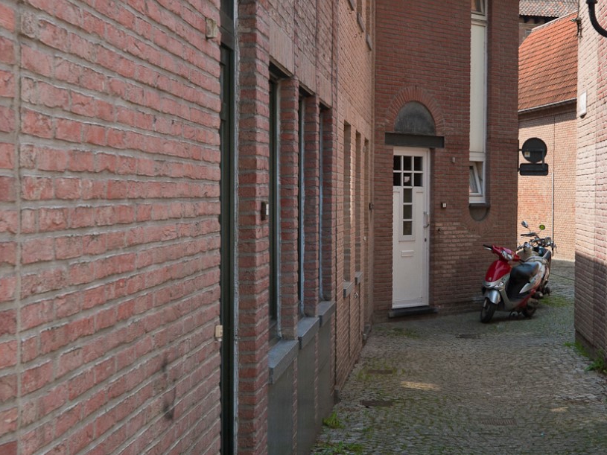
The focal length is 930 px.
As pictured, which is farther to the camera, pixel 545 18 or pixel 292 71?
pixel 545 18

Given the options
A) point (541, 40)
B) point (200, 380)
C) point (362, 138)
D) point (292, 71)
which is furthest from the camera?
point (541, 40)

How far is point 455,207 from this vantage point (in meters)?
15.5

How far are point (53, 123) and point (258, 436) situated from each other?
3007mm

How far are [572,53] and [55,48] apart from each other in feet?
80.9

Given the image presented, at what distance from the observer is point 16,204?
6.75 feet

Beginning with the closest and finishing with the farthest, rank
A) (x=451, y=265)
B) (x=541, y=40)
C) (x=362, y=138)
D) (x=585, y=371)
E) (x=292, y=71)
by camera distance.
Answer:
(x=292, y=71) → (x=585, y=371) → (x=362, y=138) → (x=451, y=265) → (x=541, y=40)

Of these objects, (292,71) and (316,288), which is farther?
(316,288)

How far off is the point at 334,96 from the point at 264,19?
3653 mm

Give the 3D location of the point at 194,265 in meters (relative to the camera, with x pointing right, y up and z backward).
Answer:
(-0.42, -0.15, -3.70)

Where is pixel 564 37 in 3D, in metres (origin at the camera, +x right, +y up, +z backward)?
(7.63, 5.58, -26.53)

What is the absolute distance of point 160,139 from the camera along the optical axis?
3.17 m

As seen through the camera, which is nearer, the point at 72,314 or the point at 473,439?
the point at 72,314

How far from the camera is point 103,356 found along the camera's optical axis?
2646 millimetres

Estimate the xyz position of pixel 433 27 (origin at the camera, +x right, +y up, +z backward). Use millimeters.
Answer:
(2129, 3275, -15050)

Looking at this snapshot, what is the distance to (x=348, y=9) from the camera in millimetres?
10107

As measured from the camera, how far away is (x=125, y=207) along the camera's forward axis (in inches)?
111

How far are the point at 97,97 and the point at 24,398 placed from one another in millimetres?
855

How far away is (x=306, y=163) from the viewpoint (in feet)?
24.6

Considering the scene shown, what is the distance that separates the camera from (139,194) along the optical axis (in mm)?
2962

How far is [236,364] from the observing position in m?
4.81

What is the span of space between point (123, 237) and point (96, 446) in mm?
593

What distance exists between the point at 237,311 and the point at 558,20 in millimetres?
25916
